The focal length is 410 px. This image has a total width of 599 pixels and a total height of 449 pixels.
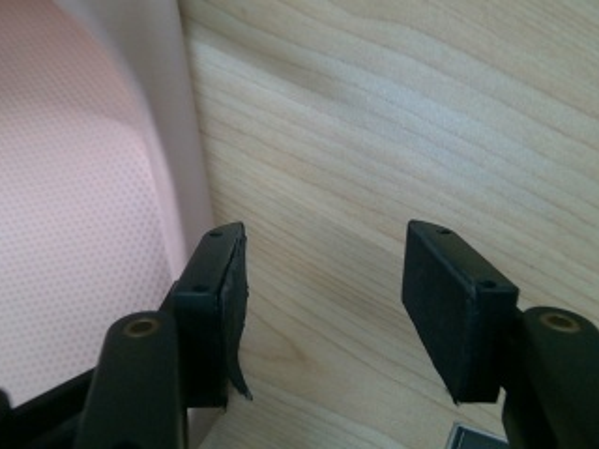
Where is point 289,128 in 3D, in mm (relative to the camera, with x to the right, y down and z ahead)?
(-4, -36, 151)

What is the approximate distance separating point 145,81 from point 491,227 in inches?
5.00

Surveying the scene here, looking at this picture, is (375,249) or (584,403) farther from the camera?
(375,249)

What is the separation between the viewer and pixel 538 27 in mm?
156

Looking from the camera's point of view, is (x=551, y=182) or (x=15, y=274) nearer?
(x=15, y=274)

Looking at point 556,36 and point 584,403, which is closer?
point 584,403

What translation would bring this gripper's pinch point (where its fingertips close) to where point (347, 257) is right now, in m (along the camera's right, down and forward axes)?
(0.010, 0.005, 0.036)

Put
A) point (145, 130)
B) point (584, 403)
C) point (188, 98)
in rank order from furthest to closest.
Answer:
point (188, 98) > point (145, 130) > point (584, 403)

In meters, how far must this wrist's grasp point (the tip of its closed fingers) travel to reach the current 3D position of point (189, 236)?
0.04

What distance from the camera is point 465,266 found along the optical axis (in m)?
0.08

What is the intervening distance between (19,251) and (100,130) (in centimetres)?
4.3

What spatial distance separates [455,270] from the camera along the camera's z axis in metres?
0.08

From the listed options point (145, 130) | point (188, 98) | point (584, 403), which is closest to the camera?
point (584, 403)

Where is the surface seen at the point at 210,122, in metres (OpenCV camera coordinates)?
(-0.033, -0.038, 0.150)

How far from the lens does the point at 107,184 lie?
0.12 metres

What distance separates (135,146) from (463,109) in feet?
0.38

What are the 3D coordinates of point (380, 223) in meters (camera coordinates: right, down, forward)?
(0.030, 0.000, 0.150)

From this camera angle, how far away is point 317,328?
147mm

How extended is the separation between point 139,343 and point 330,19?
0.14 metres

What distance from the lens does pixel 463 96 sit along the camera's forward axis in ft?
0.50

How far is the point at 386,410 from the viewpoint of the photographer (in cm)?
14.6

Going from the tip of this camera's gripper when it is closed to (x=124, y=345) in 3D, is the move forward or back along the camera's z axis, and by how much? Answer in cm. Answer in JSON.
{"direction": "back", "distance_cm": 4.8}

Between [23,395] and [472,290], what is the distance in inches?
4.88

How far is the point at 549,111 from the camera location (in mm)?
154

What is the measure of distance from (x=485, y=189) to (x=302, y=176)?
68mm

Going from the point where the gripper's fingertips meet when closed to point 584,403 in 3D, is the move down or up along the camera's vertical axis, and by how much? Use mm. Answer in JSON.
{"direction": "down", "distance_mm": 17}

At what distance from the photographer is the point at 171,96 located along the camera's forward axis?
0.419 feet
